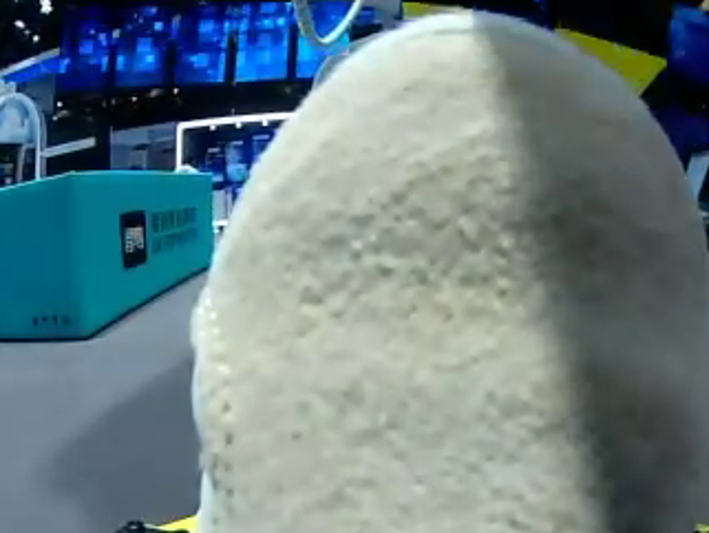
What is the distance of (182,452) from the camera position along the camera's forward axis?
0.190 meters

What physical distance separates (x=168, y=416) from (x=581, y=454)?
0.226m

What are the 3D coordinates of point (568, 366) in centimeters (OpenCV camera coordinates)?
(2.4, 1.1, 4.7)

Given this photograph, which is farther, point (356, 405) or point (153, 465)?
point (153, 465)

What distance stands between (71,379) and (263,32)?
5.049 metres

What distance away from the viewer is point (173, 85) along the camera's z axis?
181.75 inches

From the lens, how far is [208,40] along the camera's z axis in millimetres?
4527

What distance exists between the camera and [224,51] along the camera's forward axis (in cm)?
456.9

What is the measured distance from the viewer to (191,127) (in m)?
4.746

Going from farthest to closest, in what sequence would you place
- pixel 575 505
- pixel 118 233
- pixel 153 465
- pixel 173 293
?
1. pixel 173 293
2. pixel 118 233
3. pixel 153 465
4. pixel 575 505

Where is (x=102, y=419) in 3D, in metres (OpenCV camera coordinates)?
(-0.143, 0.075, 0.221)

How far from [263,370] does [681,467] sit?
0.054 meters

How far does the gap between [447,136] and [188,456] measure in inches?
7.31

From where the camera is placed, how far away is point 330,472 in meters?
0.049

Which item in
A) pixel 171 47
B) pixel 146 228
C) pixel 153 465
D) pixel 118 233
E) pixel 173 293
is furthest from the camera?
pixel 171 47

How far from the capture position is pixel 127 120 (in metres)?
4.667

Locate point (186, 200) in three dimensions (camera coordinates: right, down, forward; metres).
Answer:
(-0.224, -0.091, 0.589)

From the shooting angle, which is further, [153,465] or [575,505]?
[153,465]

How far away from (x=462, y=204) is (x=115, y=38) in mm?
5859

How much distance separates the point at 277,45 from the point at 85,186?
15.886 feet

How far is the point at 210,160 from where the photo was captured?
189.40 inches

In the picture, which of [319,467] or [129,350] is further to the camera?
[129,350]

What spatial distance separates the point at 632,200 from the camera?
51 mm
